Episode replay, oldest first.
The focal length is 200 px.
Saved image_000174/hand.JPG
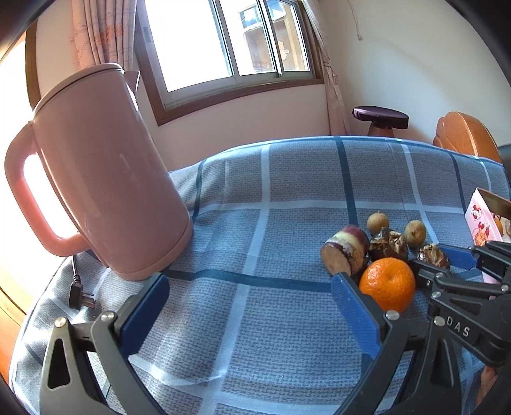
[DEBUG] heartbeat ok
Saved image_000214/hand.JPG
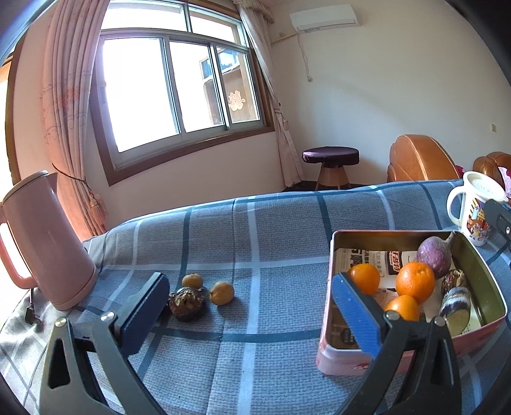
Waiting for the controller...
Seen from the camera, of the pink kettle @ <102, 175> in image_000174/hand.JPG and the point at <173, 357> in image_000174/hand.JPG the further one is the pink kettle @ <102, 175> in image_000174/hand.JPG.
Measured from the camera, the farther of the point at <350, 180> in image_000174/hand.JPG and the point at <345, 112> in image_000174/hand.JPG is the point at <345, 112> in image_000174/hand.JPG.
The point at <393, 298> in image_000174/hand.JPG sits 9.5cm from the camera.
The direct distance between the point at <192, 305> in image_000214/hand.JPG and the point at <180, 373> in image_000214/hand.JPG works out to 7.6cm.
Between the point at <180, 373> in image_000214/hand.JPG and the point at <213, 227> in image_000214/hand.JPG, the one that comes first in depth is the point at <180, 373> in image_000214/hand.JPG.
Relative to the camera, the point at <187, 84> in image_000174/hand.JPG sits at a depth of 88.3cm.
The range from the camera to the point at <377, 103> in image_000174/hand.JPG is 161.4cm.
